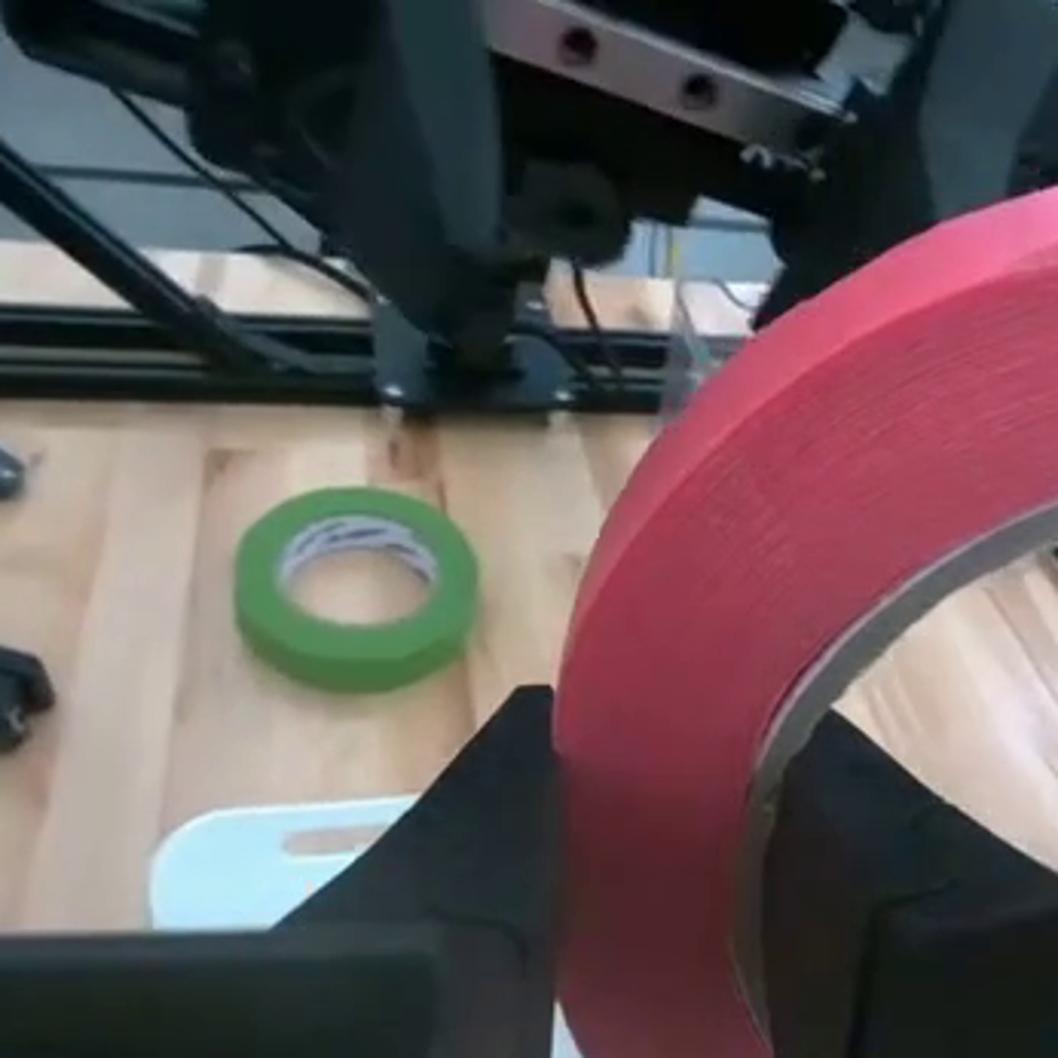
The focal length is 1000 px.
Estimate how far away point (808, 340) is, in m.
0.079
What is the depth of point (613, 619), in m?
0.083
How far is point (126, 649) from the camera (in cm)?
46.8
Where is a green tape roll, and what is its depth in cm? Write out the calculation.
Position in the image: (337, 655)
Edges: (236, 588), (475, 588)
Apparent size = 475 - 236 = 239 px
Actual size: about 11.6 cm
Depth = focal length * actual size / apparent size = 1000 * 11.6 / 239 = 48.5 cm
